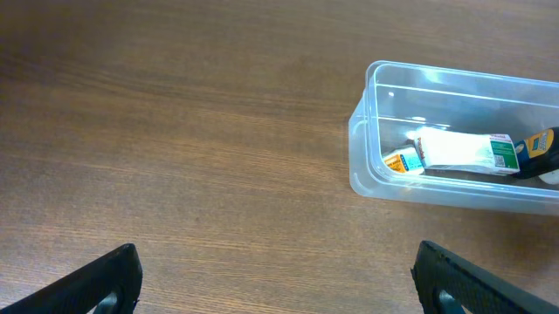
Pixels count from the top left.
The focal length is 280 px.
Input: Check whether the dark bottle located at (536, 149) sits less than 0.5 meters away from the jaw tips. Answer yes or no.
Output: Yes
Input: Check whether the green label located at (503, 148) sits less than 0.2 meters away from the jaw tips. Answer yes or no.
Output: No
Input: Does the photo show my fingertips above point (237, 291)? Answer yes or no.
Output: Yes
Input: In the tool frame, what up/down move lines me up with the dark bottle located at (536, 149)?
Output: Down by 0.068 meters
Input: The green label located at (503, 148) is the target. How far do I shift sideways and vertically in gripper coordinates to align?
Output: Right by 0.283 meters, then down by 0.074 meters
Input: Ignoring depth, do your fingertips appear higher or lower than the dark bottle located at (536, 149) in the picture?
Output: Lower
